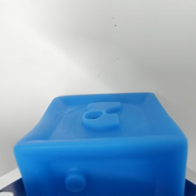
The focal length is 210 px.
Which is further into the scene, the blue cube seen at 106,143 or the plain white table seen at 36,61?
the plain white table
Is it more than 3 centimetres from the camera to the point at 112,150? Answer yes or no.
yes
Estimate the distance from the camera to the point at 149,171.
about 7.1 centimetres
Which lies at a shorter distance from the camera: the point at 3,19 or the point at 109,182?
the point at 109,182
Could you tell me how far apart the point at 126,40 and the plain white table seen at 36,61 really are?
about 4.9 centimetres
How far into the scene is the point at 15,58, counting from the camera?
about 11.2 centimetres
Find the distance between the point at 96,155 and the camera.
about 6.8 centimetres
